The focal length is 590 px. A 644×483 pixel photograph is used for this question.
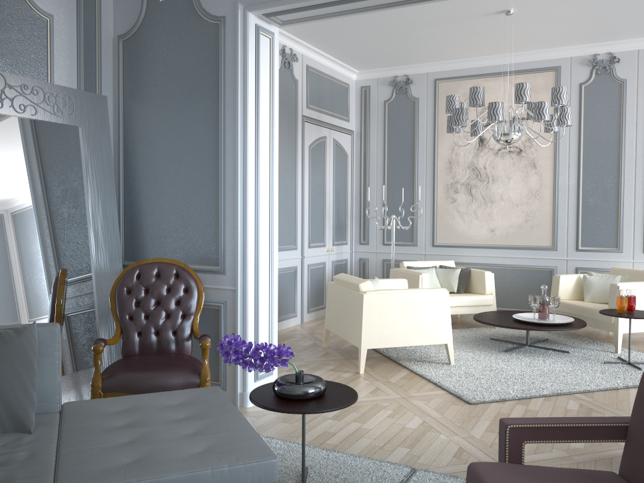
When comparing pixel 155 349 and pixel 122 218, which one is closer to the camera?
pixel 155 349

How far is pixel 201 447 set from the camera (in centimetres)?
182

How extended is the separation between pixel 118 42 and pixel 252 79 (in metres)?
1.00

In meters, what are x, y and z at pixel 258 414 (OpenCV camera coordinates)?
(-0.34, 0.93, 3.19)

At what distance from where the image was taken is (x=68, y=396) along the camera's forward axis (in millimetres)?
3163

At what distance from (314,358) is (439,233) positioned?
2623mm

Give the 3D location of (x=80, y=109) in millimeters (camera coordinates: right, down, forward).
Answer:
(-1391, -759, 3401)

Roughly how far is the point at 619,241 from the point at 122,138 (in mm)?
4594

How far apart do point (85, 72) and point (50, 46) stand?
259mm

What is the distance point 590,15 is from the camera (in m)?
4.85

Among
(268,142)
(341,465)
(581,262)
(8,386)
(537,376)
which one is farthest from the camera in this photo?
(581,262)

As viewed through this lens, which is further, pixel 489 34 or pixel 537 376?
pixel 489 34

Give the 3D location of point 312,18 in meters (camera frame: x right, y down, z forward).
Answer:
(-0.06, -1.25, 3.30)

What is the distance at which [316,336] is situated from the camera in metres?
5.26

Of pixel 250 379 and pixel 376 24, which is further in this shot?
pixel 376 24

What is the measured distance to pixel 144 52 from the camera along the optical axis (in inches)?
140

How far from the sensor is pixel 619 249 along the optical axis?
566 cm

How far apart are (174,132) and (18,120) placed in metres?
0.81

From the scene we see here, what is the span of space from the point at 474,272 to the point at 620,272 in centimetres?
129

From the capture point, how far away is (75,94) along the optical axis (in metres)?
3.38

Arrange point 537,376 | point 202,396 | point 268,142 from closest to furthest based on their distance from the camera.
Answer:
point 202,396
point 268,142
point 537,376

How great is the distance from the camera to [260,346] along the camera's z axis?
2290 mm

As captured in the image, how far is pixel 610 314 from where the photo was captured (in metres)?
4.22
